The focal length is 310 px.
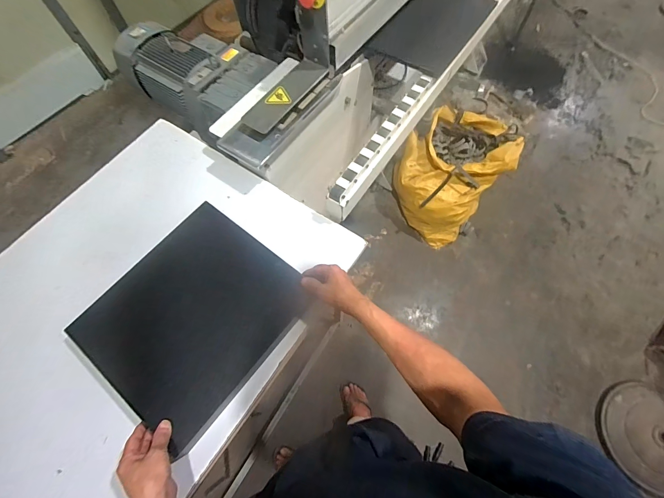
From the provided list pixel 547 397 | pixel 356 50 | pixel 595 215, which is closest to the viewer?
pixel 356 50

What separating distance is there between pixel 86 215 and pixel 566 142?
2.557 meters

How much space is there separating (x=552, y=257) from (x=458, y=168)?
0.789 meters

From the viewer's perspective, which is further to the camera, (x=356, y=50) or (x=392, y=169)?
(x=392, y=169)

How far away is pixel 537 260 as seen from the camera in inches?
66.22

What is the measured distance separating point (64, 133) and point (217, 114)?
6.001 ft

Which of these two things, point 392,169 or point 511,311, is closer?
point 511,311

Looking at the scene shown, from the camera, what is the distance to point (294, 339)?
2.110 ft

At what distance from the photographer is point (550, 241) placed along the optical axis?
1.730 metres

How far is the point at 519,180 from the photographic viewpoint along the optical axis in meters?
1.865

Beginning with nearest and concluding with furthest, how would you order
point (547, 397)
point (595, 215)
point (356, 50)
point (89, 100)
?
point (356, 50) → point (547, 397) → point (595, 215) → point (89, 100)

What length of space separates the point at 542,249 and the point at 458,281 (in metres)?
0.538

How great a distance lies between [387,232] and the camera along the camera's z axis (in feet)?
5.750

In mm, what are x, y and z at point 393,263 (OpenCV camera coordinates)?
(332, 78, 1686)

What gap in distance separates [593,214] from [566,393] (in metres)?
1.023

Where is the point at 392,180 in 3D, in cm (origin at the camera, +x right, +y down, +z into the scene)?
(34.5, -39.0, 178.8)

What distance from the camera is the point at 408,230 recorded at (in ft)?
5.872

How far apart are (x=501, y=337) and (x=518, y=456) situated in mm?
1473

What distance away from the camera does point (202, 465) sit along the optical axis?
1.856ft

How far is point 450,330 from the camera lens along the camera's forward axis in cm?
154.0

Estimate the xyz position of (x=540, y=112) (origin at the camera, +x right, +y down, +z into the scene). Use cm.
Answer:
(141.9, -93.2, 212.7)

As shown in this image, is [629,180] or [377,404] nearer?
[377,404]

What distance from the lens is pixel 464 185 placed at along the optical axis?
57.56 inches
